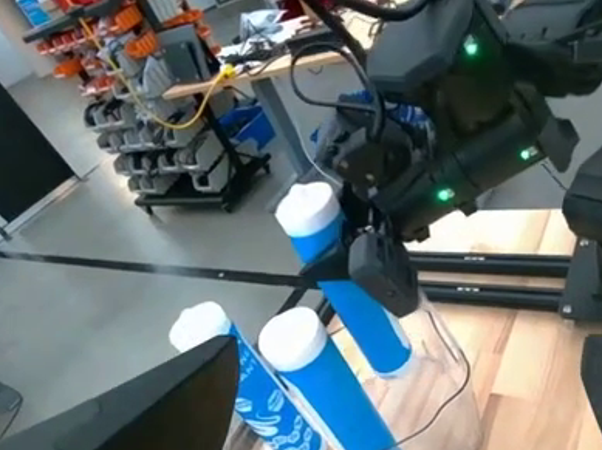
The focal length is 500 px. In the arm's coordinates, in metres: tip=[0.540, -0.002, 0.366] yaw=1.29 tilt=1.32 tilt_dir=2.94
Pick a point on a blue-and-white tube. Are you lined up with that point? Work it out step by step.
Blue-and-white tube: at (369, 319)
Going straight down, the gripper lands: below the image
Gap right in the image ≈ -0.076 m
Gap up in the image ≈ 0.263 m
Image right, in the arm's axes = (cos(yaw), sin(yaw)) = (cos(1.29), sin(1.29)) = (0.277, 0.961)
Image up, in the arm's axes = (-sin(yaw), cos(yaw)) = (-0.961, 0.277)
Move = gap right × image right + gap up × image up = -0.076 × (0.277, 0.961) + 0.263 × (-0.961, 0.277) = (-0.274, 0.000) m
Goal = tip + move = (0.540, -0.002) + (-0.274, 0.000) = (0.266, -0.002) m
Length of the move = √((-0.274)² + 0.000²) = 0.274 m
Lined up (within 0.02 m)? 0.274 ≥ 0.02, so no
